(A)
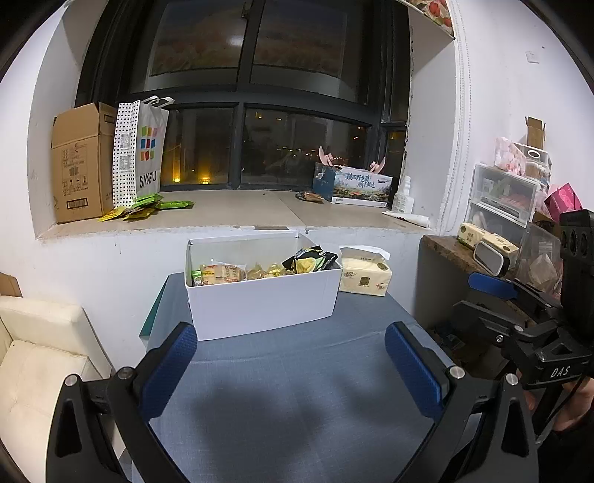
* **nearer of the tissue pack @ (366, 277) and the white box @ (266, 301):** white box
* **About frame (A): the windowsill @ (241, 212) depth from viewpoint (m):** 0.687
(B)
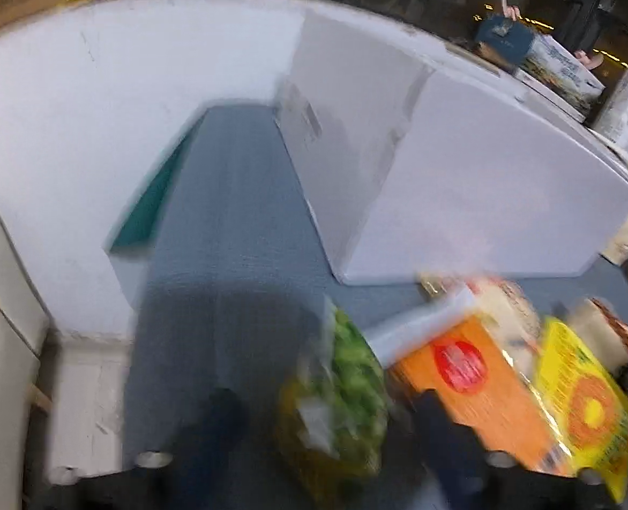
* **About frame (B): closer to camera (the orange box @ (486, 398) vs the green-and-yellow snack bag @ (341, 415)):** green-and-yellow snack bag
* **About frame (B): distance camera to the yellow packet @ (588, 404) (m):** 0.125
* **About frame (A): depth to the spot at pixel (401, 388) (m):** 0.314
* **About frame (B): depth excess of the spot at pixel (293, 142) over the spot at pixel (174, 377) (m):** 0.128
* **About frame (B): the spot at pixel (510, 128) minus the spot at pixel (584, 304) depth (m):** -0.060
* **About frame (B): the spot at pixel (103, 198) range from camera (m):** 0.397
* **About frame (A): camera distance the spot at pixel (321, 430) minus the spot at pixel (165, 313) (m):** -0.177
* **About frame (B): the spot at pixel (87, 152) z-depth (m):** 0.342
